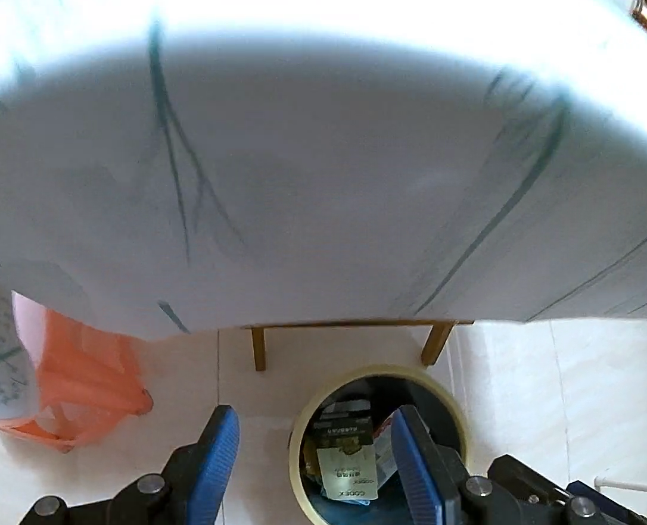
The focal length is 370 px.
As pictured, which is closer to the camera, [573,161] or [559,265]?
[573,161]

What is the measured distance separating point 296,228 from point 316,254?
18mm

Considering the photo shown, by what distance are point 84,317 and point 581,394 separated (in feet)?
3.23

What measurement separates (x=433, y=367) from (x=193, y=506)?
69.4cm

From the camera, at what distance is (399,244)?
0.12 meters

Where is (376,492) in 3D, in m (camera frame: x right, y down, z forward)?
(0.090, 0.363, 0.498)

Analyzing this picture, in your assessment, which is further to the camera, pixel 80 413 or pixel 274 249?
pixel 80 413

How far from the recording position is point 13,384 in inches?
7.30

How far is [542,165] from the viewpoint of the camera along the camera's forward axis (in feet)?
0.28

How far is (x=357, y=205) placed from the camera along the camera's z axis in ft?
0.33

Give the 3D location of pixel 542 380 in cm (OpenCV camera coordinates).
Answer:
(51.5, 25.1, 71.2)

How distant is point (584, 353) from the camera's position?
0.76 meters

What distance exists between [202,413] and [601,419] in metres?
0.96

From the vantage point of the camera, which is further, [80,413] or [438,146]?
[80,413]

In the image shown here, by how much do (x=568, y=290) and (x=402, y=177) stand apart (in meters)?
0.14

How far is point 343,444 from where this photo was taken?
0.51 meters

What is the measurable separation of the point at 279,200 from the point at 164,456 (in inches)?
26.00

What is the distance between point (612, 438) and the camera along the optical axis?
65.7cm

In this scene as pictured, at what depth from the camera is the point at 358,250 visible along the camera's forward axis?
12.4cm

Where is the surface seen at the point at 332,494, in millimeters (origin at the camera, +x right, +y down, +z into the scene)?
(17, 373, 508)

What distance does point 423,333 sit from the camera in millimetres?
733

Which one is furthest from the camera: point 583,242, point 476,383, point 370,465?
point 476,383

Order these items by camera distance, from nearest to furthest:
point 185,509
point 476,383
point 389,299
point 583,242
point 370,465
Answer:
1. point 185,509
2. point 583,242
3. point 389,299
4. point 370,465
5. point 476,383
